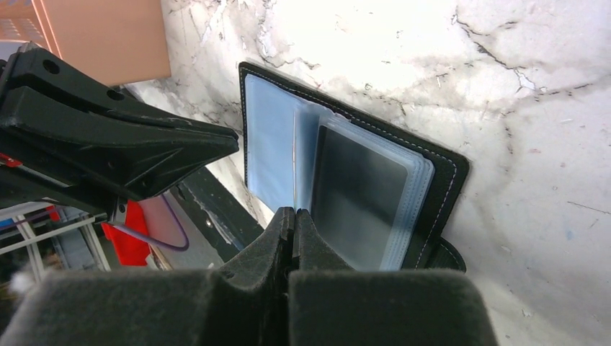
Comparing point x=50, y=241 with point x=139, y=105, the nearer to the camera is point x=139, y=105.
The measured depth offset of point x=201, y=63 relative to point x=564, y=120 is 6.6 in.
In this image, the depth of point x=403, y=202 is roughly 5.6 in.
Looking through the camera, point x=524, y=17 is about 3.7 in away.
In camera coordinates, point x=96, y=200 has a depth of 8.0 in.
